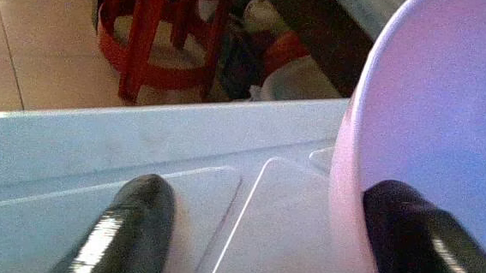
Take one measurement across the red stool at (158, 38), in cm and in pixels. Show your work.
True size ≈ 34.1 cm
Endpoints: (99, 38), (221, 38)
Apparent size = 221 − 99 = 122 px
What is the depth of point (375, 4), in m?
0.31
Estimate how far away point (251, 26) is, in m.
1.06
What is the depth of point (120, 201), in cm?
8.4
